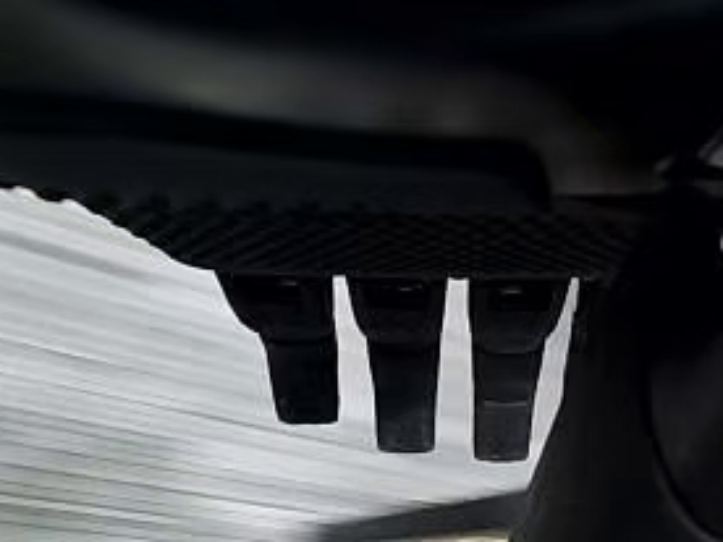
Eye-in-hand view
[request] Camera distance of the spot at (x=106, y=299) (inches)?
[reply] I'd say 24.5 inches.
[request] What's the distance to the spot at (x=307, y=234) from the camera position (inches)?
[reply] Close to 3.1 inches.
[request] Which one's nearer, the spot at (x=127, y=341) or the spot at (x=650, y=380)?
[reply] It's the spot at (x=650, y=380).
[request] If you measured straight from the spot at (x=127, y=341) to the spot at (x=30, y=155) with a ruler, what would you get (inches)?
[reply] 22.6 inches or so.
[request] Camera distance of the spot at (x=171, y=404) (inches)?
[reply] Depth: 24.4 inches.
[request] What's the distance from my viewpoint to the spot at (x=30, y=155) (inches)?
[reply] Depth: 2.7 inches.
